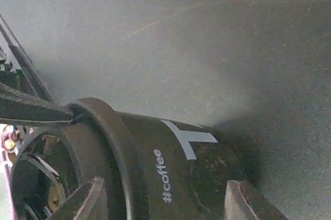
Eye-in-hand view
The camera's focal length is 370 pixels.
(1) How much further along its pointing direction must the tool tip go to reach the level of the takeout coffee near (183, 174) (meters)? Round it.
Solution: Roughly 0.05 m
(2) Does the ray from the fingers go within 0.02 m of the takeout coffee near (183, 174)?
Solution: No
